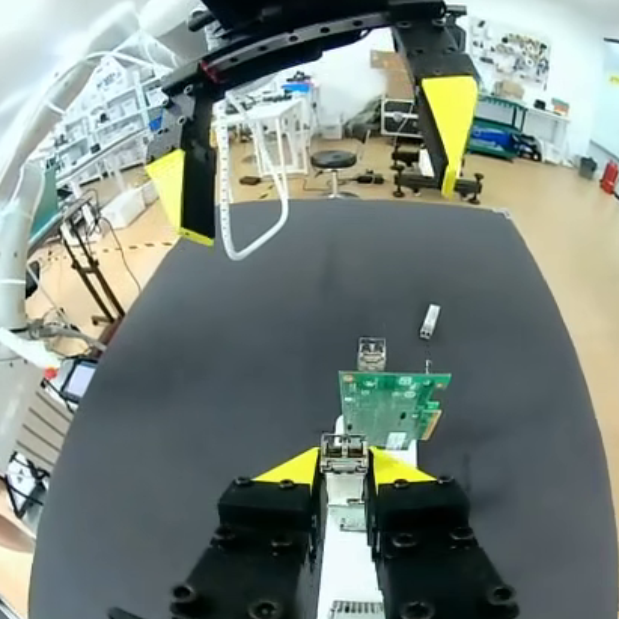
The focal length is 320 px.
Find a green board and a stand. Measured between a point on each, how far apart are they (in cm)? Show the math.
Green board: at (393, 404), depth: about 20.5 cm
Stand: at (345, 565), depth: about 22.2 cm
Gap across the image: about 15.6 cm
Depth gap = 22.2 - 20.5 = 1.7 cm
Straight-line distance = sqrt(gap across the image^2 + depth gap^2) = sqrt(15.6^2 + 1.7^2) = 15.7 cm
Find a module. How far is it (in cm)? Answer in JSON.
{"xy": [428, 321], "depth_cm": 39.4}
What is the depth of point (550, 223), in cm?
211.2
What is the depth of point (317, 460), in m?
0.120
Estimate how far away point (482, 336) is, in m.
0.390
